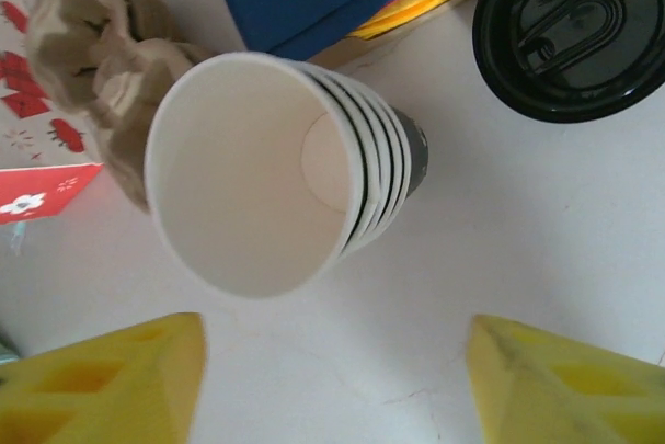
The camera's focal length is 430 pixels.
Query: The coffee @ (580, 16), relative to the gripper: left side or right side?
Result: right
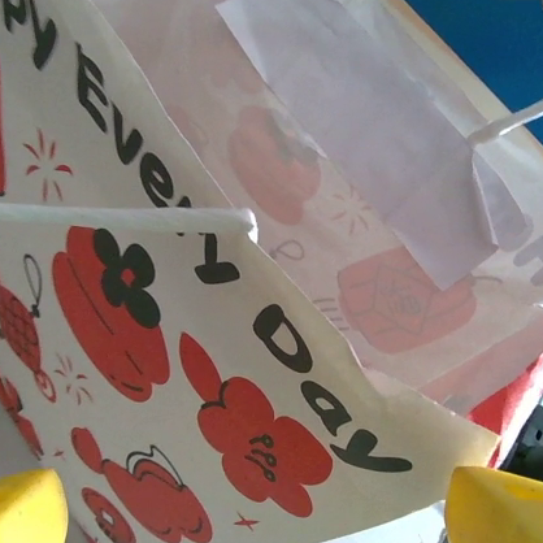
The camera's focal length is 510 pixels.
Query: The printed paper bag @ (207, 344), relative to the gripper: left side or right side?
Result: left
